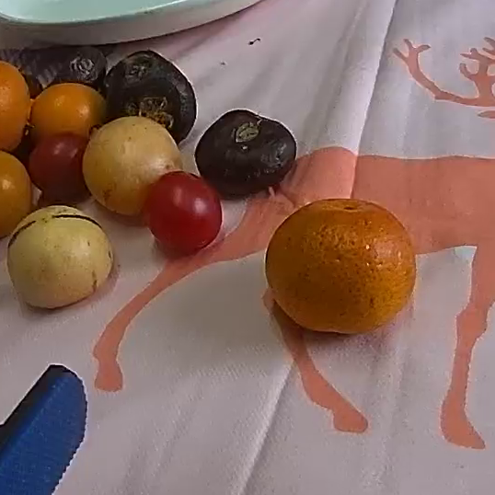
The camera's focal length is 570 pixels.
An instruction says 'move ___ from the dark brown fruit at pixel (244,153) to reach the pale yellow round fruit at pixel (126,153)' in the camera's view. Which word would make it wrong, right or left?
Right
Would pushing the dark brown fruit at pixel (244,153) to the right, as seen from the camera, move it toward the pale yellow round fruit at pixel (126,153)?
No
